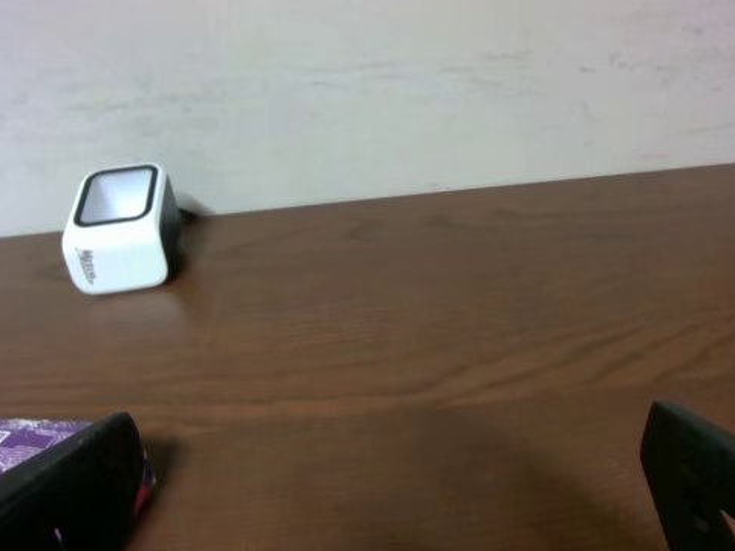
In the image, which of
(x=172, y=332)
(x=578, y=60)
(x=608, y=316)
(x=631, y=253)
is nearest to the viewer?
(x=608, y=316)

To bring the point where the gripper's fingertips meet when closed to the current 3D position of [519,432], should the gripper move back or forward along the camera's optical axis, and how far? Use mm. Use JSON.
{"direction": "forward", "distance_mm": 201}

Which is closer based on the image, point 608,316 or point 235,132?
point 608,316

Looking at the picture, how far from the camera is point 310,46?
1.690 ft

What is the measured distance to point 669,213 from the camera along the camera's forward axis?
510 mm

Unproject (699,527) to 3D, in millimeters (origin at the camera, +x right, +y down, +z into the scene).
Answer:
(54, 41, 79)

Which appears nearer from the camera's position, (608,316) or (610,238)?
(608,316)

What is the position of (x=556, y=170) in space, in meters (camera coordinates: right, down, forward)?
(0.232, -0.128, 0.600)

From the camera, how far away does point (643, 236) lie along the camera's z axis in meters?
0.476

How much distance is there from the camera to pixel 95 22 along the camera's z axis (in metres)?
0.496

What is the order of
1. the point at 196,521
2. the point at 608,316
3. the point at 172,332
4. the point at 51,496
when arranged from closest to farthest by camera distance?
the point at 51,496, the point at 196,521, the point at 608,316, the point at 172,332

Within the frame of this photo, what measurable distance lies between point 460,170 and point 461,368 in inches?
12.42

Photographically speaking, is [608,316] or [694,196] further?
[694,196]

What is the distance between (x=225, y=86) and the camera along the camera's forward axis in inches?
20.98

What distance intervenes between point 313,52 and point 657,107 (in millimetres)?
399

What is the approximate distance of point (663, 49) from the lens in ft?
1.736

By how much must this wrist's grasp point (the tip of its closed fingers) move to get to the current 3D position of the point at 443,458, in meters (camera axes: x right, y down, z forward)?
(0.041, 0.071, 0.191)

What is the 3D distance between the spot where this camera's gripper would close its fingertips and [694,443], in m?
0.053

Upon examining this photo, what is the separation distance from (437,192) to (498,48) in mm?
174

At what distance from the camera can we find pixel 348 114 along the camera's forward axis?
1.817 ft

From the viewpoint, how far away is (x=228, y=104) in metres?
0.543

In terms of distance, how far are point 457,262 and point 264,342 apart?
0.194 metres

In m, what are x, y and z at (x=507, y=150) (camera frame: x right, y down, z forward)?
(0.166, -0.148, 0.583)

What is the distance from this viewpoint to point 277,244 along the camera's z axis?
0.537 m

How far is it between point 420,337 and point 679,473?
301 mm

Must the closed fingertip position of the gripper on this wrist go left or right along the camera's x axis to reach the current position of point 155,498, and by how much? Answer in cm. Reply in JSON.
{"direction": "left", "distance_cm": 12.3}

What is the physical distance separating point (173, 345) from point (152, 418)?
0.079 meters
